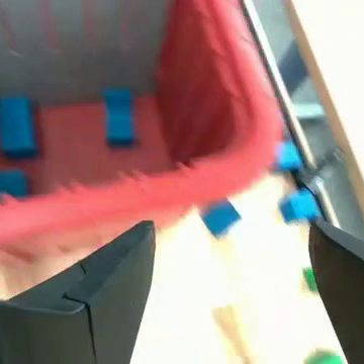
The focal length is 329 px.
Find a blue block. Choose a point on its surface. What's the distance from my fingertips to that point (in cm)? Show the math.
Where the fingertips would meet: at (241, 238), depth ≈ 10.9 cm
Blue block: at (221, 214), depth ≈ 37.2 cm
Ahead = object depth − fingertip depth = 37.2 − 10.9 = 26.3 cm
Right of the fingertips ≈ 0.2 cm
Down from the fingertips ≈ 1.8 cm
Straight-line distance = √(ahead² + right² + down²) = √(26.3² + 0.2² + 1.8²) = 26.4 cm
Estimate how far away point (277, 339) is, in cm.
35.2
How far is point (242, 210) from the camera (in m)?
0.39
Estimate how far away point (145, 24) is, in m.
0.29
